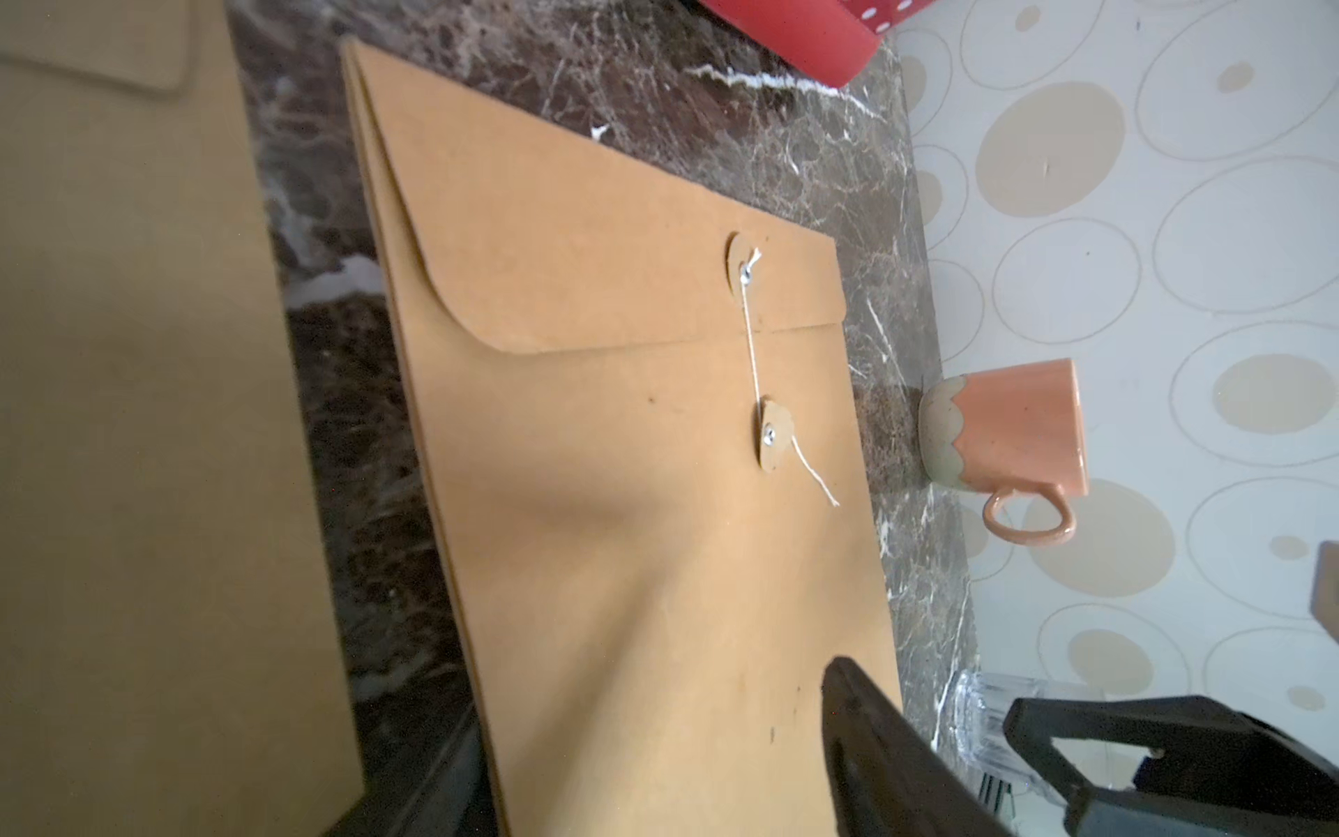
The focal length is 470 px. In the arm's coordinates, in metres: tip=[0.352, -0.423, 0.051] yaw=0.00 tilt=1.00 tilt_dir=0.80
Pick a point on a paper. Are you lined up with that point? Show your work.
Paper: at (667, 582)
Going straight down, the gripper lands at: (614, 667)
Offset right in the picture: about 0.019 m
Offset up in the picture: about 0.016 m
Picture right, in the arm's axes = (cos(yaw), sin(yaw)) = (cos(0.00), sin(0.00)) = (1.000, 0.000)
Picture up, in the arm's axes = (-sin(yaw), cos(yaw)) = (0.000, 1.000)
Move = offset right * picture right + offset up * picture up = 0.019 * (1.000, 0.000) + 0.016 * (0.000, 1.000) = (0.019, 0.016) m
New position = tip + move = (0.352, -0.423) + (0.019, 0.016) = (0.371, -0.407) m
Distance to move = sqrt(0.019^2 + 0.016^2) = 0.025 m
Lined up (within 0.02 m)? 0.025 >= 0.02, so no
